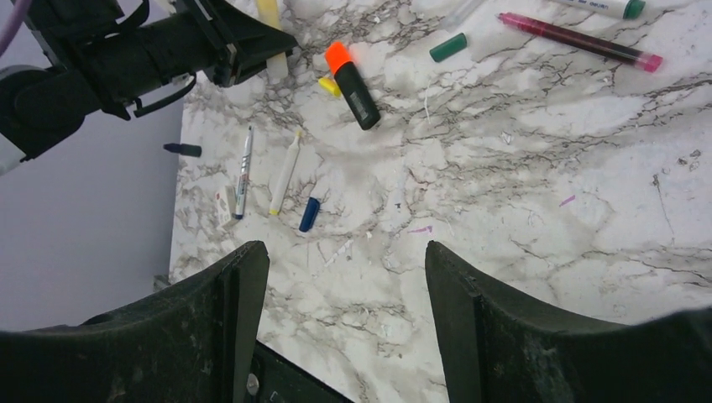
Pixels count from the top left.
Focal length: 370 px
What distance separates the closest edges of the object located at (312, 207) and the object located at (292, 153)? 5.2 cm
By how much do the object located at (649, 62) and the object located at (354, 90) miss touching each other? 13.1 cm
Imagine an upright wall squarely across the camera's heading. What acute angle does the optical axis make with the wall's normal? 48 degrees
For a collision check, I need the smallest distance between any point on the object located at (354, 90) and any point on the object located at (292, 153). 8.8 cm
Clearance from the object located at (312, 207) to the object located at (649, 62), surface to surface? 25.2 cm
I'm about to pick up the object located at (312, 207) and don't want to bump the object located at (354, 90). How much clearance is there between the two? 10.4 cm
